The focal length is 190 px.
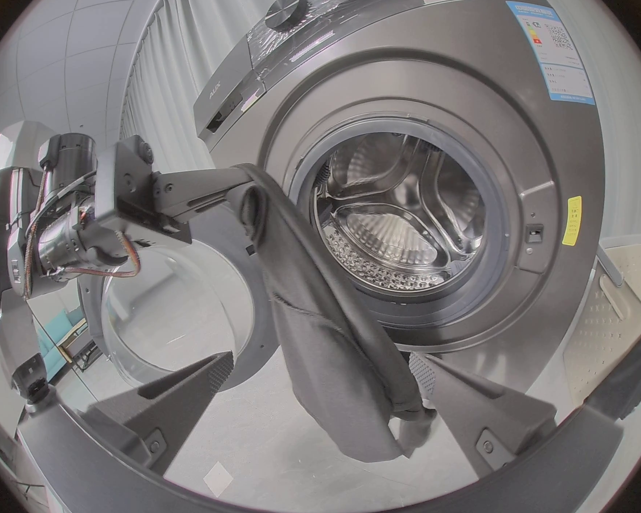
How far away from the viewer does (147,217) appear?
0.316 feet

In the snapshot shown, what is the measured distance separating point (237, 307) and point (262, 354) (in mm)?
135

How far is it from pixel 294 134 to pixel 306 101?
5.1cm

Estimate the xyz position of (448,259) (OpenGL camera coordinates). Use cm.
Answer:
(37.7, -0.8, -49.6)

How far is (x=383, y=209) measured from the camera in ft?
1.729

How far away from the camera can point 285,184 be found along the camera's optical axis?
0.976ft

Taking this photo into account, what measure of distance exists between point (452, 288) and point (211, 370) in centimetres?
35.4

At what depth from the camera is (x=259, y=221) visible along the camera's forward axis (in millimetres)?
128

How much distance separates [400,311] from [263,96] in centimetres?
42.2

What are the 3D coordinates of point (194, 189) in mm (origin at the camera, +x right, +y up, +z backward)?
(-87, 46, -111)

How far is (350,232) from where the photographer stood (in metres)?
0.633

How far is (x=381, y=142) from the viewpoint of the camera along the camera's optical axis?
0.451 m

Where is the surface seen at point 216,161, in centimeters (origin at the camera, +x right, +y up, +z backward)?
(-22.1, 20.3, -34.6)

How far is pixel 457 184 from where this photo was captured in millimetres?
392

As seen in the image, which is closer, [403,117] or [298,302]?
[298,302]

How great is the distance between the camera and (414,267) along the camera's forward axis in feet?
1.802

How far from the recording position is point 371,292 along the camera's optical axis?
396 mm

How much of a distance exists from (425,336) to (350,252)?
1.178 ft

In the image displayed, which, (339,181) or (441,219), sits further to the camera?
(339,181)

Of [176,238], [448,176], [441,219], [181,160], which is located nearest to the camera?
[176,238]

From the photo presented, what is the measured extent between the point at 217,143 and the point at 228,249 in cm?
21.9

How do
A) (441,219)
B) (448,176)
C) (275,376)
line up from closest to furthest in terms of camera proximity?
(448,176)
(441,219)
(275,376)

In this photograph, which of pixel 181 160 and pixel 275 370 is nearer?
pixel 275 370
